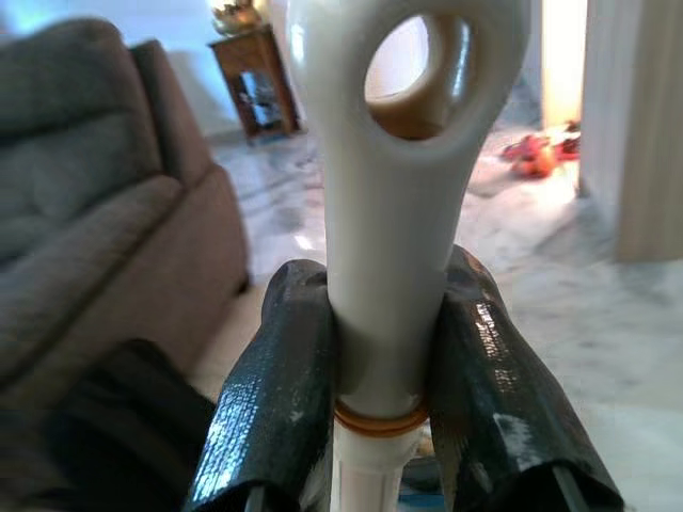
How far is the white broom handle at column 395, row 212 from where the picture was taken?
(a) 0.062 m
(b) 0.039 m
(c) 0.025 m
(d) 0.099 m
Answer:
(a) 0.062 m
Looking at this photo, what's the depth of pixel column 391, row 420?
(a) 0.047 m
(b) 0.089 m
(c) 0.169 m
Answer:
(b) 0.089 m
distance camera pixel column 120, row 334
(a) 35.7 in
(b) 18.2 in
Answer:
(a) 35.7 in
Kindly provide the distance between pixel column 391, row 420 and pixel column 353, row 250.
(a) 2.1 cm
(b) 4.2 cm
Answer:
(b) 4.2 cm
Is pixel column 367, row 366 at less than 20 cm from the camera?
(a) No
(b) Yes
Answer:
(b) Yes
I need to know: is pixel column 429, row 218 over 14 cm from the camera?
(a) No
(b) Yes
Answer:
(a) No
